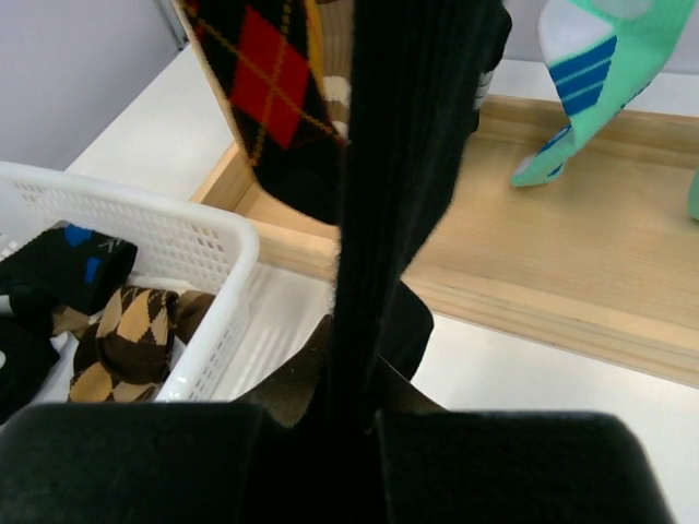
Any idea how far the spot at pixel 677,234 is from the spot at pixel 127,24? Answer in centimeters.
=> 79.6
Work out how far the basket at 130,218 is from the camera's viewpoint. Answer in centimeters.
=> 37.5
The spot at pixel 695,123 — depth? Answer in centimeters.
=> 37.9
